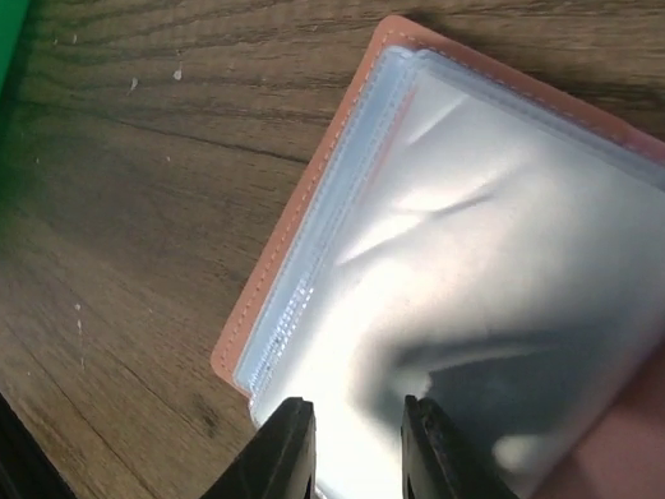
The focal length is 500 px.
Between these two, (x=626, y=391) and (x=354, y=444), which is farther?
(x=354, y=444)

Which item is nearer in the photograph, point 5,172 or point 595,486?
point 595,486

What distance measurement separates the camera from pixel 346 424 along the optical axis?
11.0 cm

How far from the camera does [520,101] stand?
0.08 meters

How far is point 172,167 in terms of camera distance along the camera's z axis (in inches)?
7.21

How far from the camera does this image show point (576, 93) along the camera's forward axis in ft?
0.29

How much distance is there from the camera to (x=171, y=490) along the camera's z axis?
186mm

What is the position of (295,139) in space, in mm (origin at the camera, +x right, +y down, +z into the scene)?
(-10, -31, 140)

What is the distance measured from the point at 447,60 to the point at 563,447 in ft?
0.24

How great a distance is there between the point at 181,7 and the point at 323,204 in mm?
115

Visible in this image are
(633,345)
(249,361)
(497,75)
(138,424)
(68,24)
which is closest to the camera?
(633,345)

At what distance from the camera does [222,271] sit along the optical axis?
0.16m

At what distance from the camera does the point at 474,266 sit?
0.09 m

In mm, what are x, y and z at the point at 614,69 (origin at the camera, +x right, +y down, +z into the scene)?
(50, -32, 85)

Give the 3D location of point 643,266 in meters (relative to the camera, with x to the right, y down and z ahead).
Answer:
(0.047, 0.003, 0.073)

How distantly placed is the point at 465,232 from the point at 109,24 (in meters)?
0.20

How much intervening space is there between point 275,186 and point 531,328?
0.283 feet

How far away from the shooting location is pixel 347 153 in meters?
0.11

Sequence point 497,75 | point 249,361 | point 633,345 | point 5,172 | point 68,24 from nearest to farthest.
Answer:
point 633,345 < point 497,75 < point 249,361 < point 68,24 < point 5,172

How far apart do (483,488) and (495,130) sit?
57 millimetres

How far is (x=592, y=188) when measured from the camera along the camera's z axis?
77 millimetres

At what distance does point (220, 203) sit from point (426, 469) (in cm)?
11.4

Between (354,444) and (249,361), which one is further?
(249,361)
